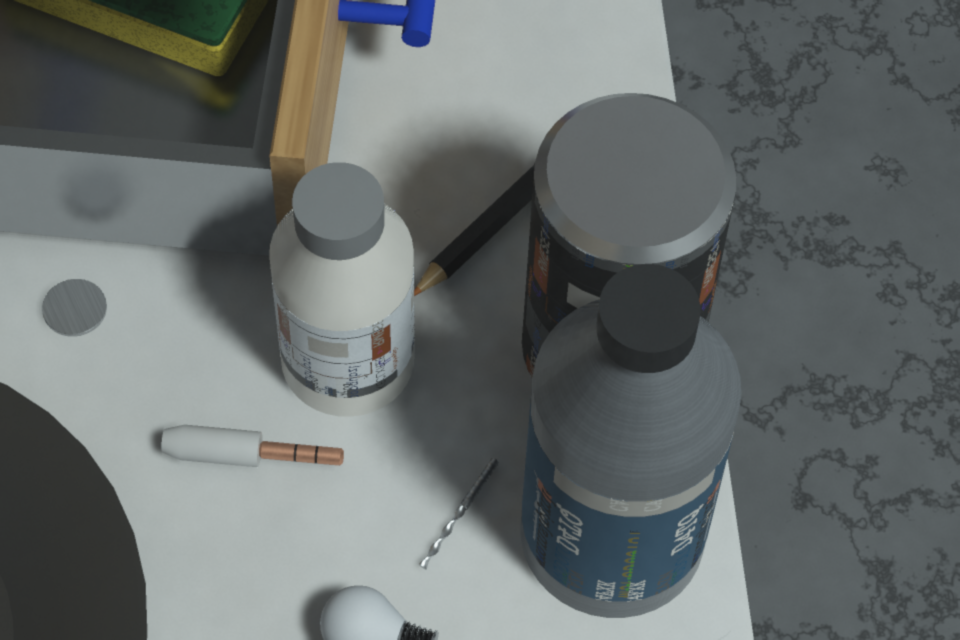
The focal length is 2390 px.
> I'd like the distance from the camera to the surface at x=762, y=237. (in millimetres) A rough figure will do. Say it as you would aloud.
one thousand six hundred ninety-three millimetres
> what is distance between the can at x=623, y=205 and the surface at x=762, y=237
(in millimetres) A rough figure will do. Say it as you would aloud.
nine hundred thirty-six millimetres
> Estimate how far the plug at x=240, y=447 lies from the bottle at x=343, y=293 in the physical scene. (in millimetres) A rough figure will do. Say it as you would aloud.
eighty-three millimetres
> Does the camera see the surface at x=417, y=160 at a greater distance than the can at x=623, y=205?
yes
